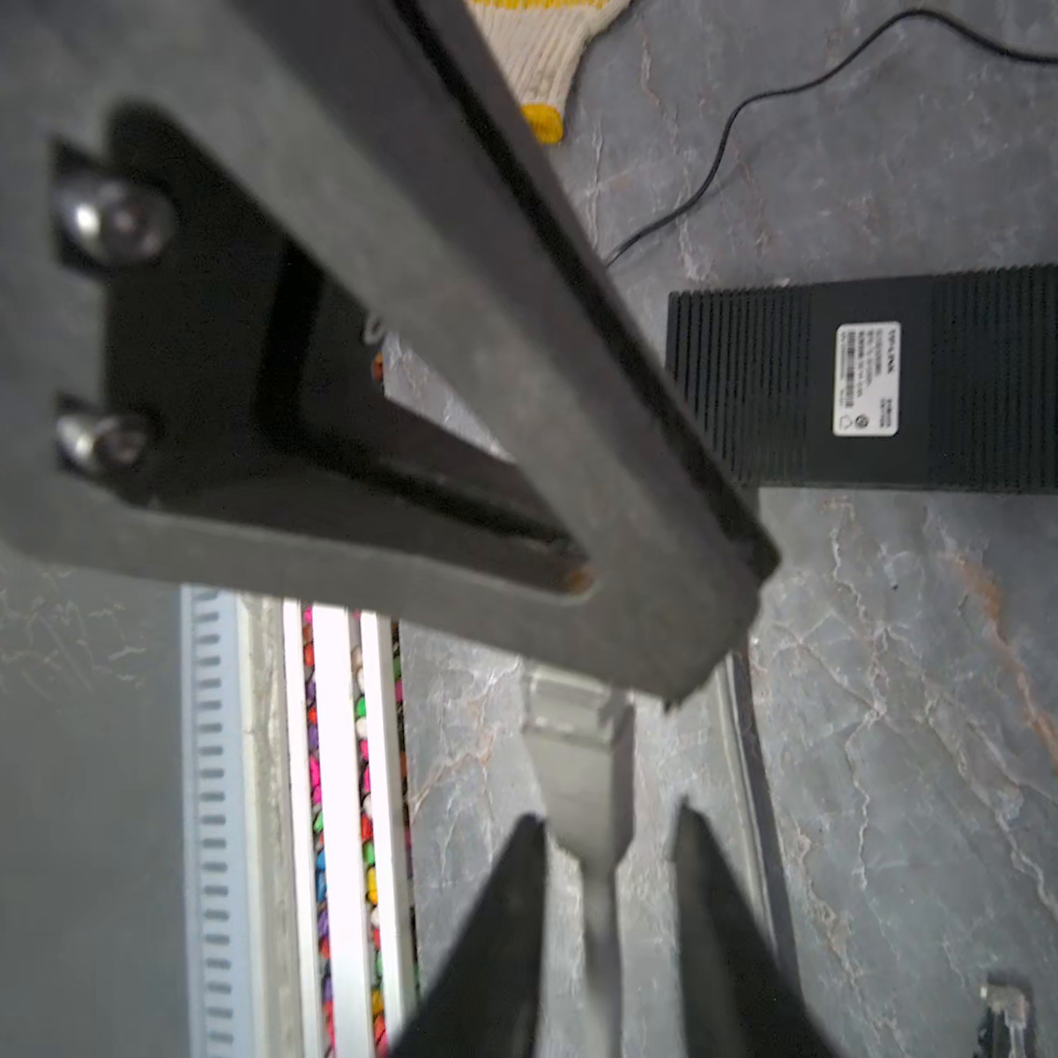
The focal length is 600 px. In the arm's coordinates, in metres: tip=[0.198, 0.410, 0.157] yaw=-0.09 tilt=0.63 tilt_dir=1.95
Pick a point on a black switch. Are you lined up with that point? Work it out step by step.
Black switch: pixel (897, 376)
Spot straight below the gripper: (601, 847)
Gap right in the image ≈ 0.064 m
Gap up in the image ≈ 0.100 m
Image right, in the arm's axes = (cos(yaw), sin(yaw)) = (cos(-0.09), sin(-0.09)) = (0.996, -0.090)
Image up, in the arm's axes = (-sin(yaw), cos(yaw)) = (0.090, 0.996)
Move = gap right * image right + gap up * image up = 0.064 * (0.996, -0.090) + 0.100 * (0.090, 0.996) = (0.073, 0.094) m
New position = tip + move = (0.198, 0.410) + (0.073, 0.094) = (0.271, 0.504) m
Length of the move = sqrt(0.073^2 + 0.094^2) = 0.119 m
Lined up (within 0.02 m)? 0.119 >= 0.02, so no
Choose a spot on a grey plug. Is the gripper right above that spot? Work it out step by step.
Grey plug: pixel (577, 761)
Spot straight below the gripper: (601, 847)
Gap right in the image ≈ 0.002 m
Gap up in the image ≈ 0.017 m
Image right, in the arm's axes = (cos(yaw), sin(yaw)) = (cos(-0.09), sin(-0.09)) = (0.996, -0.090)
Image up, in the arm's axes = (-sin(yaw), cos(yaw)) = (0.090, 0.996)
Move = gap right * image right + gap up * image up = 0.002 * (0.996, -0.090) + 0.017 * (0.090, 0.996) = (0.004, 0.017) m
New position = tip + move = (0.198, 0.410) + (0.004, 0.017) = (0.202, 0.427) m
Length of the move = sqrt(0.004^2 + 0.017^2) = 0.017 m
Lined up (within 0.02 m)? 0.017 < 0.02, so yes
